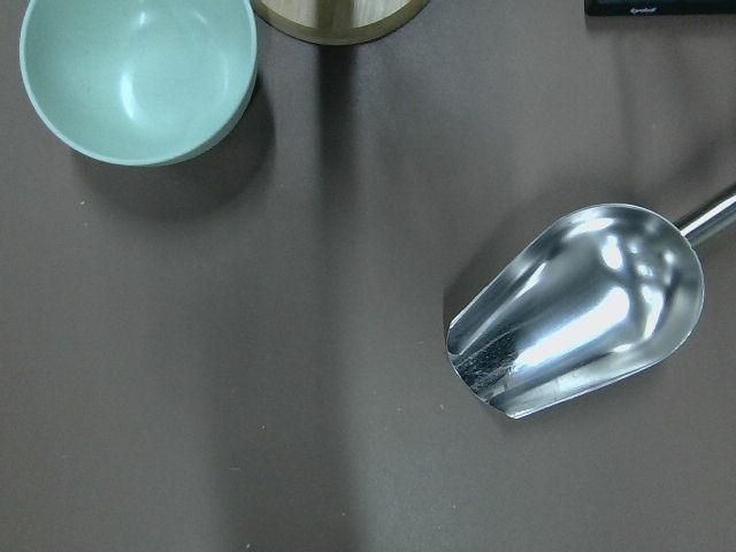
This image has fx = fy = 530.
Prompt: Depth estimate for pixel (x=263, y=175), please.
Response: 34.9 centimetres

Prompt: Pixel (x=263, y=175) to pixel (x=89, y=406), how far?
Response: 18.9 centimetres

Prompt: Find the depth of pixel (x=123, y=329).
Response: 34.8 centimetres

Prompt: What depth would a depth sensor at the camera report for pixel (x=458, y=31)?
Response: 34.9 centimetres

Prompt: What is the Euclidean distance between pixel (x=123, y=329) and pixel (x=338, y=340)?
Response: 14.1 centimetres

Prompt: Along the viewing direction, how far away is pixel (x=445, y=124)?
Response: 34.6 centimetres

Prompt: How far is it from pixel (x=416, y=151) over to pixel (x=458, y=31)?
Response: 8.4 centimetres

